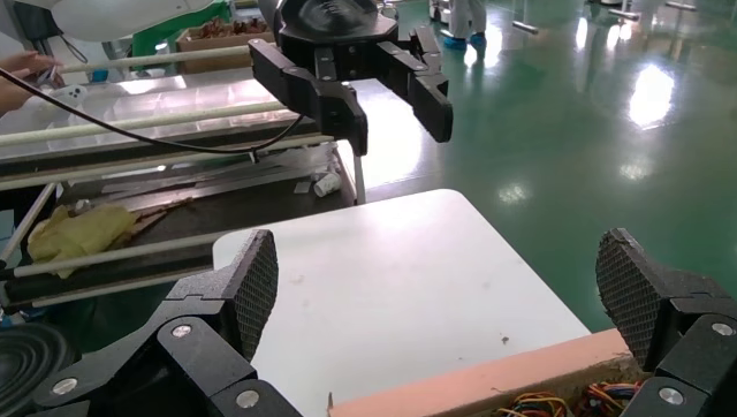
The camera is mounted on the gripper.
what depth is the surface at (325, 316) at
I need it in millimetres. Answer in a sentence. In this image, the depth of the surface at (325, 316) is roughly 872 mm.
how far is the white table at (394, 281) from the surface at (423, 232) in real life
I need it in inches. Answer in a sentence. Taking depth into account, the surface at (423, 232) and the white table at (394, 281) are 6.8 in apart.
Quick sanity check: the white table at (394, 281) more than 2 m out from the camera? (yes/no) no
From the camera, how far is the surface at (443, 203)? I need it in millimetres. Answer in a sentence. Seen from the camera, the surface at (443, 203) lies at a depth of 1161 mm.
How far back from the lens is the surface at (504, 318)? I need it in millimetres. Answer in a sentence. The surface at (504, 318) appears at a camera distance of 832 mm.
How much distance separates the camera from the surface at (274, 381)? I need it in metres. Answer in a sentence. From where the picture was taken, the surface at (274, 381) is about 0.757 m away.
